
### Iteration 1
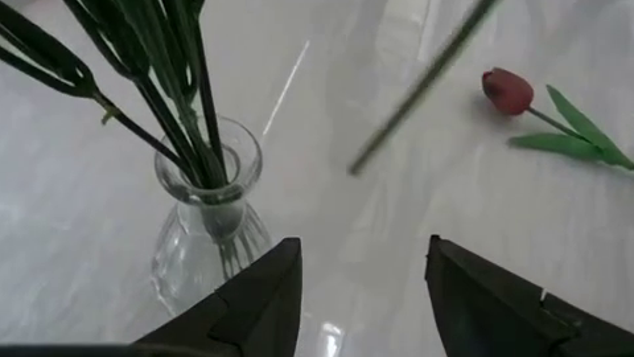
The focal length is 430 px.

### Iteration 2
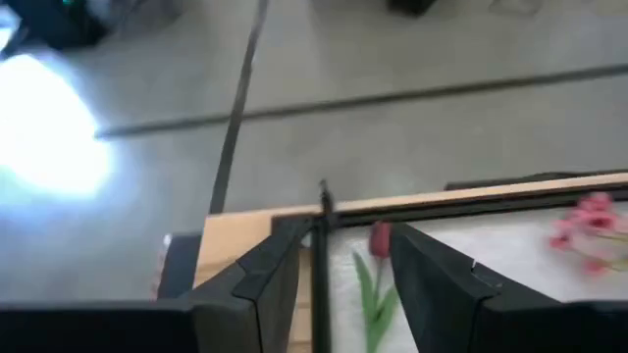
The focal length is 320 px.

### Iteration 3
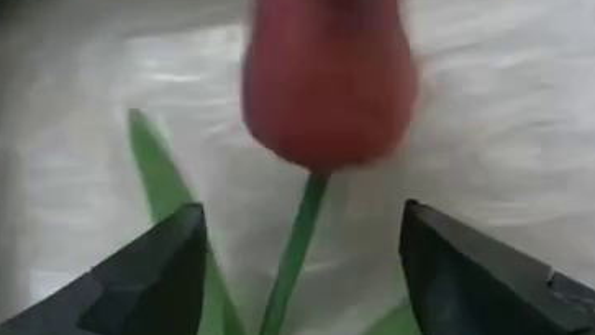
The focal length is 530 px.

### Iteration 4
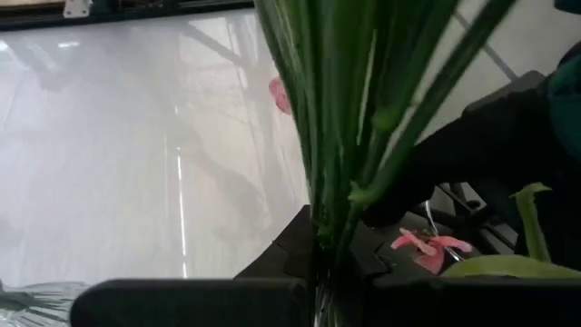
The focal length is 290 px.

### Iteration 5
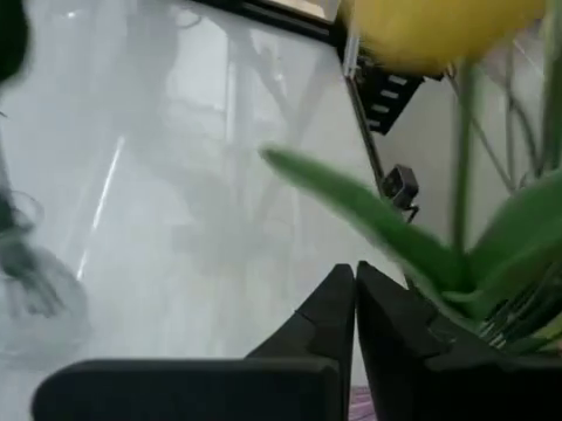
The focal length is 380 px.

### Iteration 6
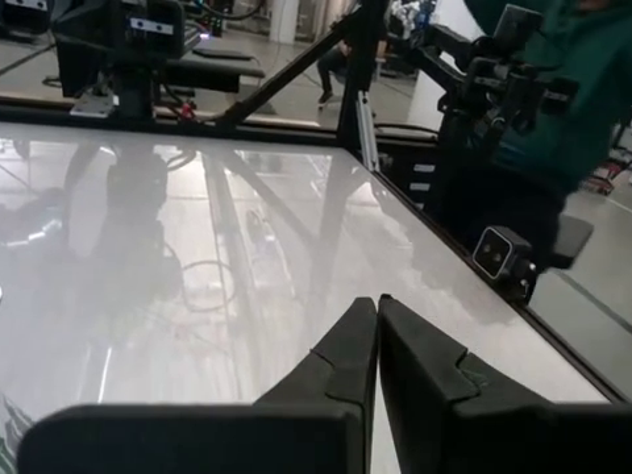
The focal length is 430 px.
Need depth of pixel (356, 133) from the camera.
78 cm
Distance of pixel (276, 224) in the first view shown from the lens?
30 cm
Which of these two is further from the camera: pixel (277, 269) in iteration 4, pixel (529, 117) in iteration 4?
pixel (529, 117) in iteration 4
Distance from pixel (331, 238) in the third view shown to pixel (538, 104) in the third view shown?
5 cm
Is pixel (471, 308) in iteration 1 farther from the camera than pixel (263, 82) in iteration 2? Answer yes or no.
no
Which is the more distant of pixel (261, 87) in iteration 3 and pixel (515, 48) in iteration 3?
pixel (515, 48) in iteration 3
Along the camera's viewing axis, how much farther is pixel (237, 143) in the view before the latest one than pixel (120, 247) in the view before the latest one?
14 cm
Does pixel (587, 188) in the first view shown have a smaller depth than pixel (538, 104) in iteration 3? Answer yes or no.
no
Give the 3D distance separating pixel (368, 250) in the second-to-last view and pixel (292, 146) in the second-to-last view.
19 cm
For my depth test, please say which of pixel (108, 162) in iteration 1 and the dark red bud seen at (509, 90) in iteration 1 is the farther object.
the dark red bud seen at (509, 90) in iteration 1
